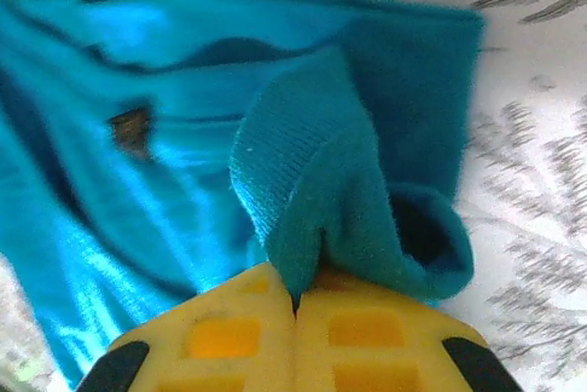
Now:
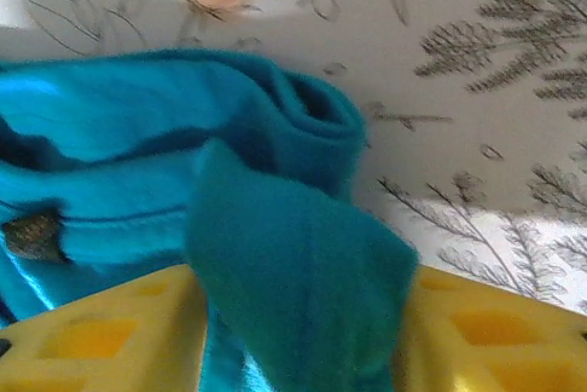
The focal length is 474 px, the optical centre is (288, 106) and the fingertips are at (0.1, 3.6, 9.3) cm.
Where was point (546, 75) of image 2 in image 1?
out of view
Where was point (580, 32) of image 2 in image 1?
out of view
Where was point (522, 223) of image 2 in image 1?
[569, 151]
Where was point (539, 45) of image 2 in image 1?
out of view
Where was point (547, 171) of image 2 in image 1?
out of view
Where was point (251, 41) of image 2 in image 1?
out of view
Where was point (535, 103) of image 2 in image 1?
out of view
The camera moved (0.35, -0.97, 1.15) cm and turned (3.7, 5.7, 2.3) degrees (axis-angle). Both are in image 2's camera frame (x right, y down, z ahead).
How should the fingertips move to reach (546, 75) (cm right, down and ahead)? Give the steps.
Same point in image 1: out of view, so can't triangulate
Depth ≈ 8.6 cm
Right of the camera = (x − centre x) × depth ÷ focal length = (546 − 288) × 8.6 ÷ 474 = 4.7 cm
Down from the camera = (y − centre y) × depth ÷ focal length = (75 − 106) × 8.6 ÷ 474 = -0.6 cm
From the fingertips = (right, down, depth) − fingertips = (4.7, -0.6, 8.6) − (0.1, 3.6, 9.3) = (4.6, -4.2, -0.7) cm
Between the fingers? no
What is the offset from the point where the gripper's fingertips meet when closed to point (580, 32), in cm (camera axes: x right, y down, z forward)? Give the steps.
Same point in image 1: out of view, so can't triangulate
Depth ≈ 8.1 cm
Right of the camera = (x − centre x) × depth ÷ focal length = (580 − 288) × 8.1 ÷ 474 = 5.0 cm
Down from the camera = (y − centre y) × depth ÷ focal length = (32 − 106) × 8.1 ÷ 474 = -1.3 cm
From the fingertips = (right, down, depth) − fingertips = (5.0, -1.3, 8.1) − (0.1, 3.6, 9.3) = (4.9, -4.9, -1.2) cm
Between the fingers? no
